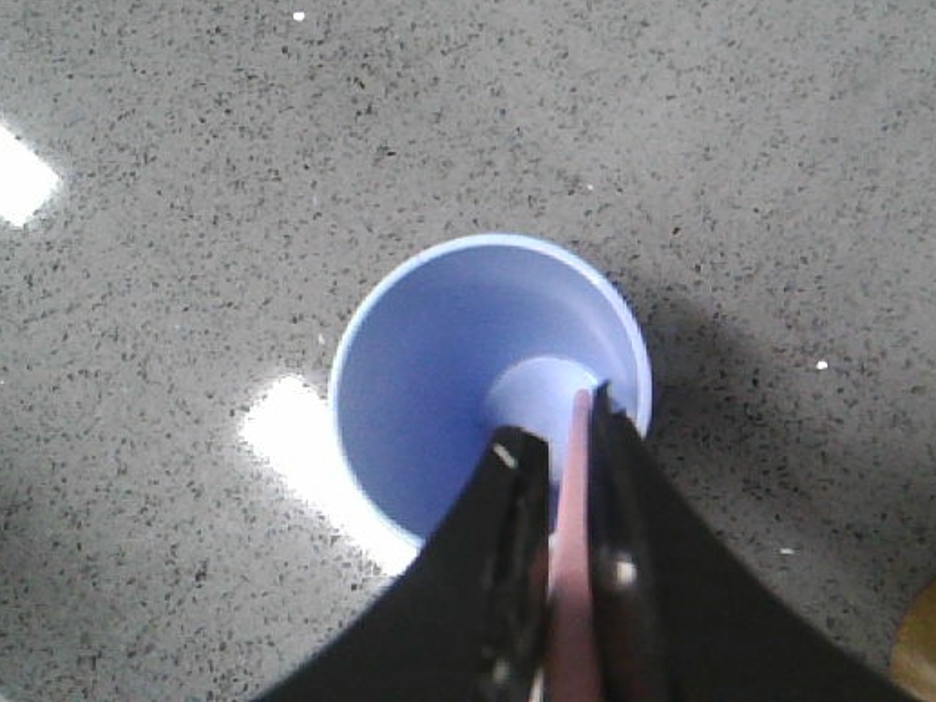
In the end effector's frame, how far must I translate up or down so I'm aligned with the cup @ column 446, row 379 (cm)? down 6.5
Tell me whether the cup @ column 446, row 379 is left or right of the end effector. left
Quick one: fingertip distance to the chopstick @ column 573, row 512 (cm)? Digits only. 1.2
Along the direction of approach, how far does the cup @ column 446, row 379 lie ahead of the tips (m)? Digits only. 0.147
